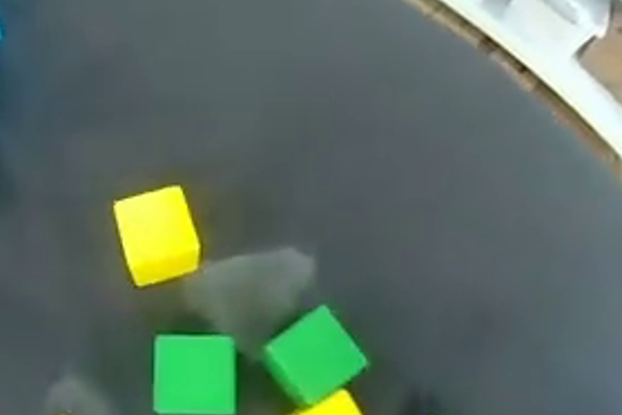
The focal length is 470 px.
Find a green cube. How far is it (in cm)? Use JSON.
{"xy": [311, 355], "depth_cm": 17.6}
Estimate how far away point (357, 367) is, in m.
0.177
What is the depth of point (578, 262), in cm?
24.0
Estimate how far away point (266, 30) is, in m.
0.265
